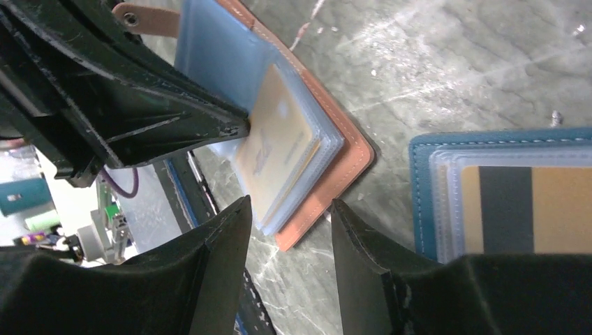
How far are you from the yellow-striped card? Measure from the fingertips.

It measures 9.6 cm.

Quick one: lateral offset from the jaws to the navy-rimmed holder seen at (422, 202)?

That's 5.4 cm right.

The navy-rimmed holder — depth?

Somewhere near 11.9 cm.

